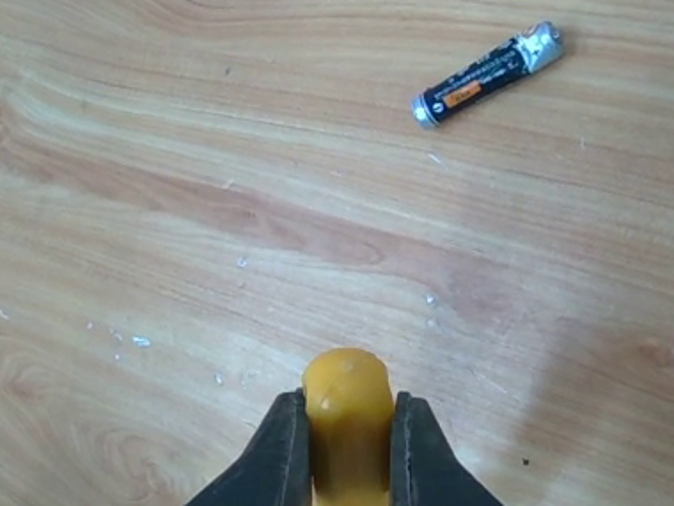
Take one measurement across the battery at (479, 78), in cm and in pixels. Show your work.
Actual span ≈ 4.3 cm
Endpoints: (413, 115), (559, 34)
Span in pixels = √((559 - 413)² + (115 - 34)²) = 167 px
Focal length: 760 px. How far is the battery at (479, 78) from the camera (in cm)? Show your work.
Depth = focal length · actual span / span in pixels = 760 · 4.3 / 167 = 19.6 cm
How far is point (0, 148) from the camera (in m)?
0.316
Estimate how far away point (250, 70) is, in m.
0.252
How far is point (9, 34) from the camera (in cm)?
31.3
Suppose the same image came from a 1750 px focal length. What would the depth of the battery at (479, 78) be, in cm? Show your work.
Depth = focal length · actual span / span in pixels = 1750 · 4.3 / 167 = 45.1 cm
